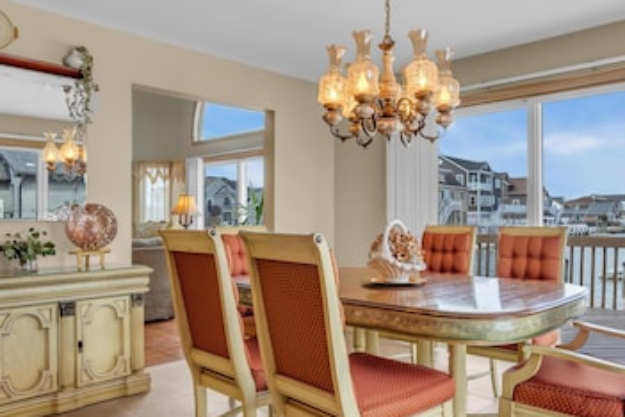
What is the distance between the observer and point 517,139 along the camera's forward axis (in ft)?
13.8

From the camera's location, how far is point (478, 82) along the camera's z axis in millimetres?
4327

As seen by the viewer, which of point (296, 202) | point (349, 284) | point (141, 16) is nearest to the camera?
point (349, 284)

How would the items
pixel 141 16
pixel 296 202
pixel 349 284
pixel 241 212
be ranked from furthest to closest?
pixel 241 212
pixel 296 202
pixel 141 16
pixel 349 284

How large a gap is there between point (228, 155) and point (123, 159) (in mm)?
3963

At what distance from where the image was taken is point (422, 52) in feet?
8.52

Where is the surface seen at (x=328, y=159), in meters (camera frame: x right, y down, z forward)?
(0.19, -0.49, 5.43)

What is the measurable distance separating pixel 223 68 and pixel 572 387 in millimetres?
3705

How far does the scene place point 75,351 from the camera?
3.34 meters

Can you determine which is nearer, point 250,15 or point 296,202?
point 250,15

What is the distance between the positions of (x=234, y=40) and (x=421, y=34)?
2020 millimetres

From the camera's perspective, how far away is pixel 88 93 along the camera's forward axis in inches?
150

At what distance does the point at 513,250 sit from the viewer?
10.2 feet

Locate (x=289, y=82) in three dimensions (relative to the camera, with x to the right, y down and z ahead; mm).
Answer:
(-194, -1183, 5106)

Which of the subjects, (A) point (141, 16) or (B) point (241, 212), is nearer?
(A) point (141, 16)

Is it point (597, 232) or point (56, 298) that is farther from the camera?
point (597, 232)

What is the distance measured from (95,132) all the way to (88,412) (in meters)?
1.82

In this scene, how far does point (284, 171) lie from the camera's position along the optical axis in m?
5.05

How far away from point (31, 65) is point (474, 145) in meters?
3.34

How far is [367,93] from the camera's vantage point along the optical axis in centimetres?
251

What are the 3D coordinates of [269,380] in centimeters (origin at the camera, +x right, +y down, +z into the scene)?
(-15, 64, 202)

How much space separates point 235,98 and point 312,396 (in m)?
3.32

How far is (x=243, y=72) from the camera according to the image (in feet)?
15.6
